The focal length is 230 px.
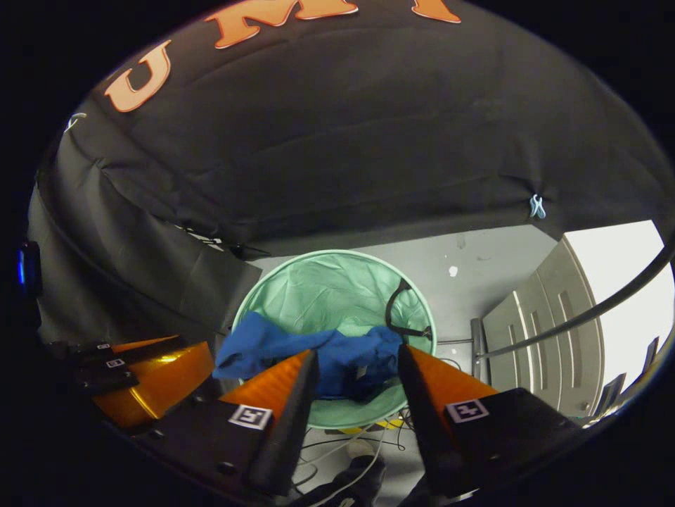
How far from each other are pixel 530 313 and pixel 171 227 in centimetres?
124.3

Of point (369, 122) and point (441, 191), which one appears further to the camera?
point (441, 191)

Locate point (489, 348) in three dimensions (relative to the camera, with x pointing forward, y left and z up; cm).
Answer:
(60.9, -54.4, -39.0)

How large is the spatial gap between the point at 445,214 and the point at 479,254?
264 millimetres

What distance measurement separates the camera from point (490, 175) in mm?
712

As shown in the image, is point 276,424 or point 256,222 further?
point 256,222

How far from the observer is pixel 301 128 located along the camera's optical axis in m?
0.546

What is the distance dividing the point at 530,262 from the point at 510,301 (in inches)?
20.19

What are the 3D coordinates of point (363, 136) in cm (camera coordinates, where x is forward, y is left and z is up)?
(58.7, -7.3, 39.6)

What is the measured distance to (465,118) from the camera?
495 mm

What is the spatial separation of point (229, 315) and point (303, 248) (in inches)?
21.36

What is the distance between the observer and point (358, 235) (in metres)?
1.048

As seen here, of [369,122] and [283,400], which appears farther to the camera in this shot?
[369,122]

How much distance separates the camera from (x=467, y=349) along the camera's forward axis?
682mm

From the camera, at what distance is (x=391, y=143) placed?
2.005ft

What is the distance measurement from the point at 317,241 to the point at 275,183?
0.429 metres

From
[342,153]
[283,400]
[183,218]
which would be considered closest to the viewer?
[283,400]

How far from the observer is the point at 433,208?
35.52 inches

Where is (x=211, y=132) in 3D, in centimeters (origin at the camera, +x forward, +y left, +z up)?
(49.6, 38.0, 40.8)

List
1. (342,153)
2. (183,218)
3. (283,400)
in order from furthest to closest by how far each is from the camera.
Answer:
(183,218)
(342,153)
(283,400)

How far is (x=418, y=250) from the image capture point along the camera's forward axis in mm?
993

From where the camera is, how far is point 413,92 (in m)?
0.436

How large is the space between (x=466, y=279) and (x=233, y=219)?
3.416 ft
